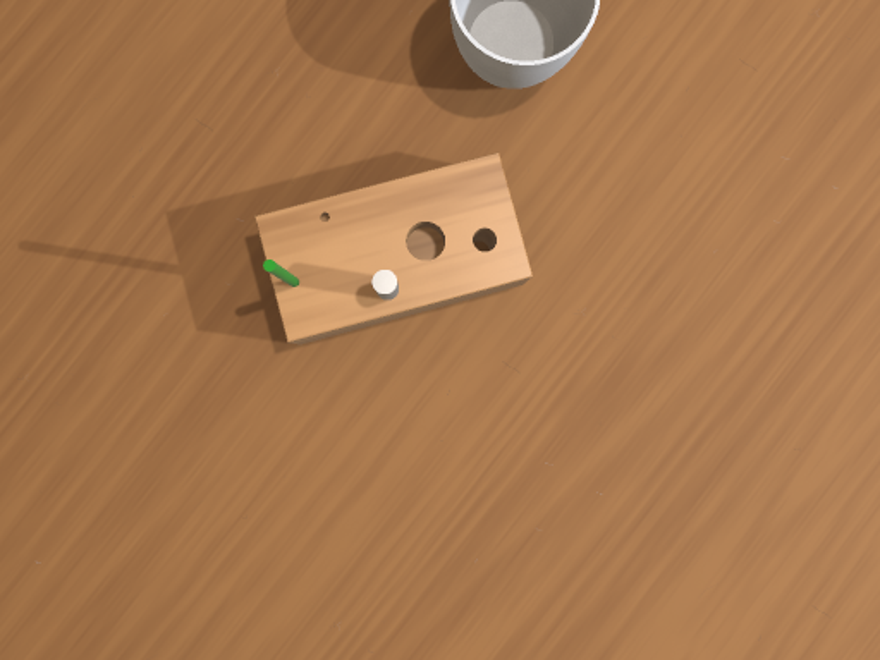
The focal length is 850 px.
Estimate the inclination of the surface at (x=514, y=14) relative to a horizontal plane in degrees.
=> 0 degrees.
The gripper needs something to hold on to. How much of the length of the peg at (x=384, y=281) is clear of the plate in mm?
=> 31 mm.
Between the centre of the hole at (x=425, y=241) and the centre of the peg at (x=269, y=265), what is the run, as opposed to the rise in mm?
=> 60 mm.
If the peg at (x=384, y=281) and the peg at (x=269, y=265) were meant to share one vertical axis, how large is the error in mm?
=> 40 mm.
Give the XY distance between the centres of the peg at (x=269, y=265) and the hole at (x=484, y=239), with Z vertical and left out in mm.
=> 85 mm.
